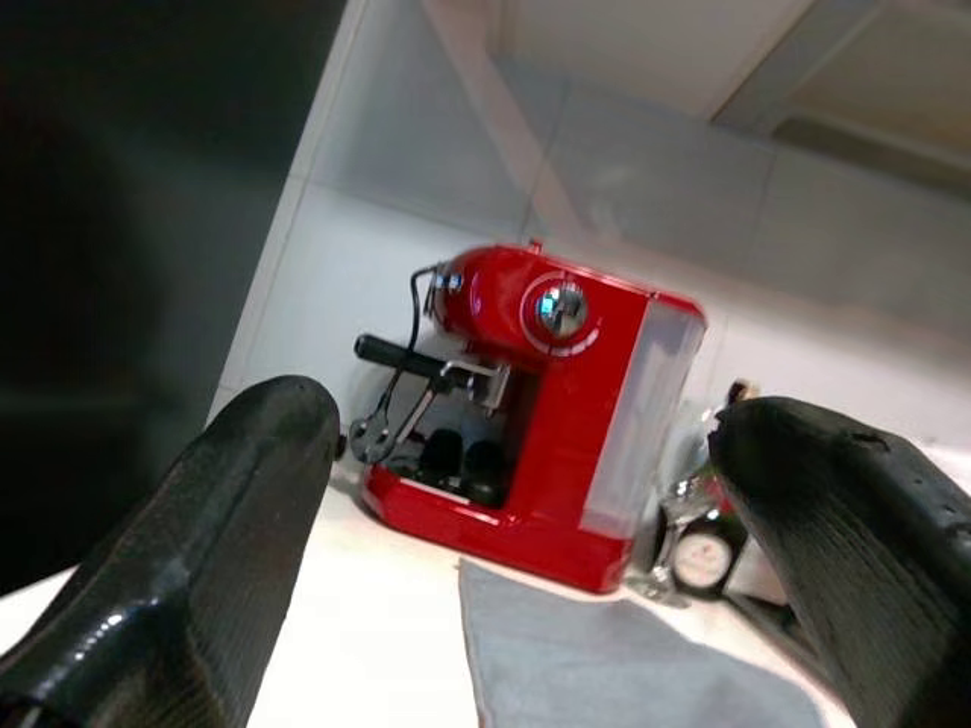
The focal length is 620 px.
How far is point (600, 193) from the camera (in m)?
0.80
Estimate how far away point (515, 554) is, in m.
0.54
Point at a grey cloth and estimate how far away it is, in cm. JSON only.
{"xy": [607, 668], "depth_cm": 34.6}
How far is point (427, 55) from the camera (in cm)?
80.1
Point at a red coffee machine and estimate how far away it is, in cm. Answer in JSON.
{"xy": [531, 379], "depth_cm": 58.0}
